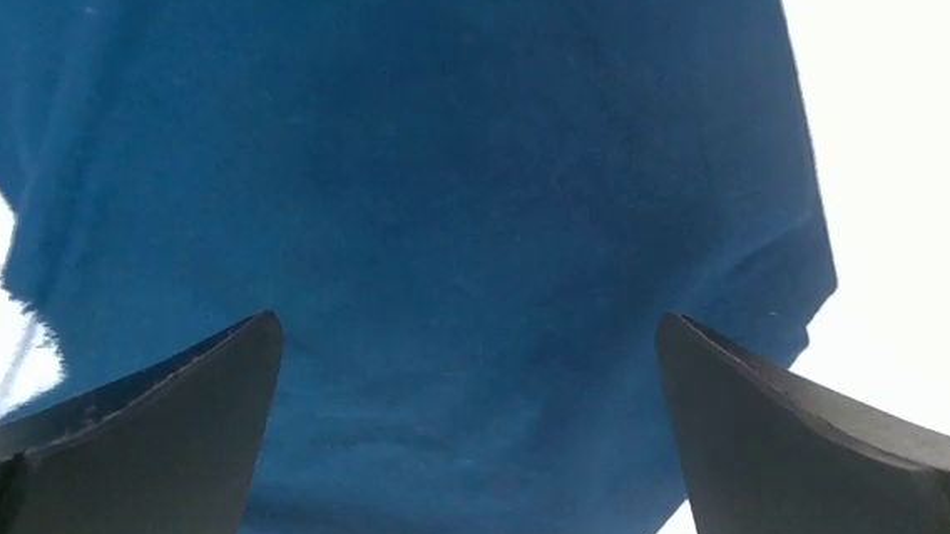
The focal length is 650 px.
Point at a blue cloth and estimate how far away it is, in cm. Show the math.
Pixel: (454, 106)
Endpoints: (17, 222), (823, 222)
Size in the image = 823 − 17 = 806 px
Actual size ≈ 26.9 cm
Depth = focal length × actual size ÷ size in the image = 650 × 26.9 ÷ 806 = 21.7 cm
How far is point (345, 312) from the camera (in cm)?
22.6
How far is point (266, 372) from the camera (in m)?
0.143
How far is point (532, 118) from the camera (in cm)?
19.6
